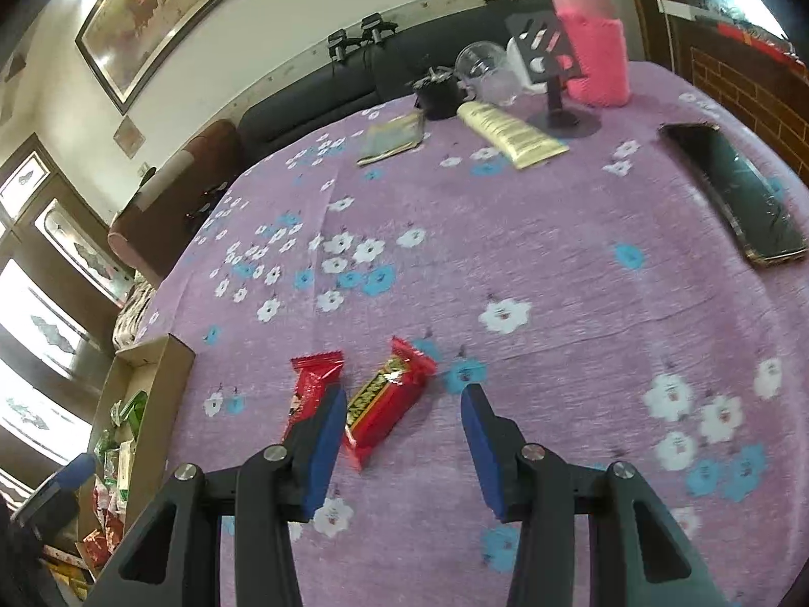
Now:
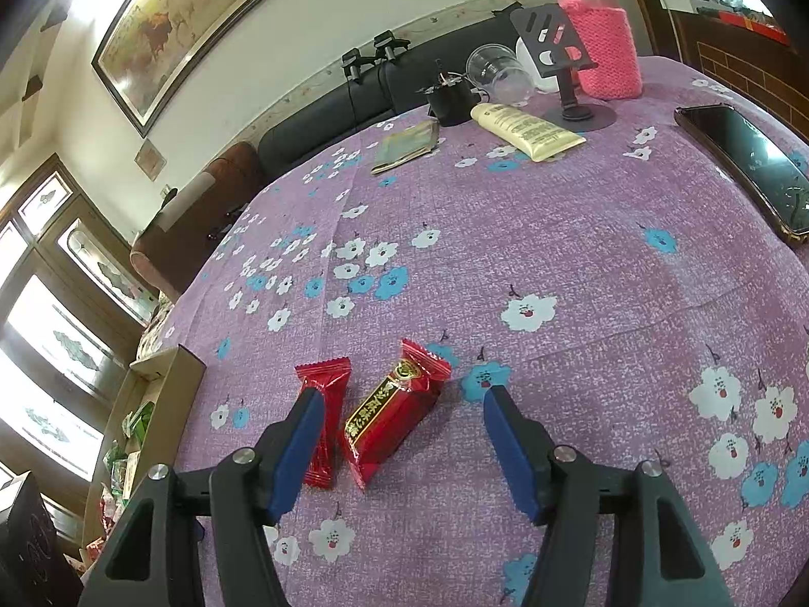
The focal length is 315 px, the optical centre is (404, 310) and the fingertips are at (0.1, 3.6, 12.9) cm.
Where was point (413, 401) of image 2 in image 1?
[402, 393]
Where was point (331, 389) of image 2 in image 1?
[326, 380]
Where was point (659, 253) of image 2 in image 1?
[627, 269]
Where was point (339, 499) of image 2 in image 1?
[337, 480]
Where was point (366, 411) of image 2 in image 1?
[361, 401]
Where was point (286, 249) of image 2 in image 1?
[272, 238]
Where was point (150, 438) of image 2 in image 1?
[145, 428]
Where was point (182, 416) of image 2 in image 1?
[174, 403]
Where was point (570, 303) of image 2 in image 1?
[542, 309]
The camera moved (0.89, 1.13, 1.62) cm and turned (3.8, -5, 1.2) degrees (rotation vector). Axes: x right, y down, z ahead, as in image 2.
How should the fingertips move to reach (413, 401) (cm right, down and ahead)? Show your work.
Same point in image 1: (402, 393)
Lens distortion: small
With the camera's turn undone = (402, 393) rotated by (-3.8, 5, -1.2) degrees = (432, 416)
Parallax in x = 432 - 413 = 19 px
Pixels from centre = 432 - 404 = 28 px
Depth = (focal length · move right - pixels from centre · move ahead) / parallax = (315 · 0.89 - 28 · 1.62) / 19 = (280.35 - 45.36) / 19 = 234.99 / 19 = 12.4 cm
Right of the camera = (x - centre x) · depth / focal length = (413 - 404) · 12.4 / 315 = 0.4 cm
Down from the camera = (y - centre y) · depth / focal length = (401 - 310) · 12.4 / 315 = 3.6 cm
From the fingertips = (right, down, depth) - fingertips = (0.4, 3.6, 12.4) - (0.1, 3.6, 12.9) = (0.3, 0.0, -0.5) cm
Between the fingers? yes
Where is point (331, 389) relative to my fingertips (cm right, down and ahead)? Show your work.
Same point in image 1: (326, 380)
Lens distortion: small
With the camera's turn undone = (326, 380) rotated by (-3.8, 5, -1.2) degrees = (355, 402)
Parallax in x = 355 - 331 = 24 px
Pixels from centre = 355 - 404 = -49 px
Depth = (focal length · move right - pixels from centre · move ahead) / parallax = (315 · 0.89 - (-49) · 1.62) / 24 = (280.35 - (-79.38)) / 24 = 359.73 / 24 = 15.0 cm
Right of the camera ≈ -3.6 cm
Down from the camera ≈ 4.0 cm
From the fingertips = (right, down, depth) - fingertips = (-3.6, 4.0, 15.0) - (0.1, 3.6, 12.9) = (-3.7, 0.4, 2.1) cm
Between the fingers? no
